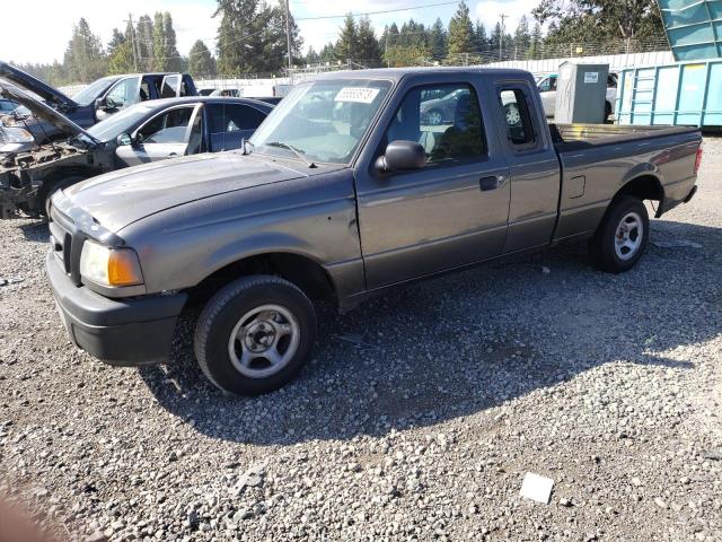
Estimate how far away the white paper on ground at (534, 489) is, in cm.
274.6
